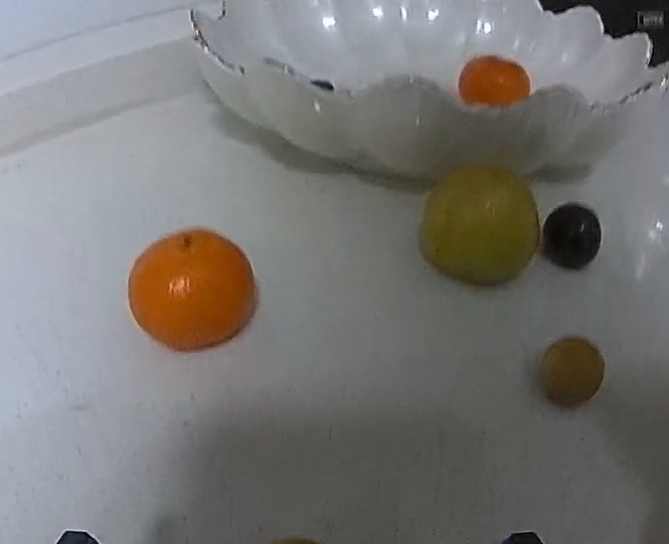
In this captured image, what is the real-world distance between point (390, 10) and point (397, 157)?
0.233 m

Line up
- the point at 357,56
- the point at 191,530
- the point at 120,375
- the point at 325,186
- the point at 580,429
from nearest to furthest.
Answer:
the point at 191,530
the point at 580,429
the point at 120,375
the point at 325,186
the point at 357,56

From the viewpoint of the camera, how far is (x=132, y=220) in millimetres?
295

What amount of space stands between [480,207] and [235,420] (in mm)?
121

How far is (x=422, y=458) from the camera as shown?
7.20 inches

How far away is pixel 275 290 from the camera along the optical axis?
24.9 cm

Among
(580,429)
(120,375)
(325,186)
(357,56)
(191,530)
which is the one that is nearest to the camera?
(191,530)

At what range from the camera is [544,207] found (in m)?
0.304

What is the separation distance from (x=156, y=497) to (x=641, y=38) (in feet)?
1.261

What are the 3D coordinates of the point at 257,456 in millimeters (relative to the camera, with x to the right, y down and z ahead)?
(-24, 56, 183)

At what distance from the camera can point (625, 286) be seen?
0.834 ft

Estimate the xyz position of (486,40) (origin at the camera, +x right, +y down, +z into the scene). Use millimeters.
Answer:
(117, -181, 446)

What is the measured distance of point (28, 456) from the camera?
0.181 m

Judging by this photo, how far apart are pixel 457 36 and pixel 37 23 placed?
0.303 metres

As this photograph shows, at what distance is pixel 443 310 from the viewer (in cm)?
23.9

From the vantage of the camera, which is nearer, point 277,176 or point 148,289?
point 148,289

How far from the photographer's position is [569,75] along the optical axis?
398mm

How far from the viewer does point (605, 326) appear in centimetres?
23.2

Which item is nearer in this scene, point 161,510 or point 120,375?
point 161,510

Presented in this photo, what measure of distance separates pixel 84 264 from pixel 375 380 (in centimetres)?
14.7

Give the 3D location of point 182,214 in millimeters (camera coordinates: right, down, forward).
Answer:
(-74, -29, 298)

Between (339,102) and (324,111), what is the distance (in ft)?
0.034

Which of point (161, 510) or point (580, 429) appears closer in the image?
point (161, 510)
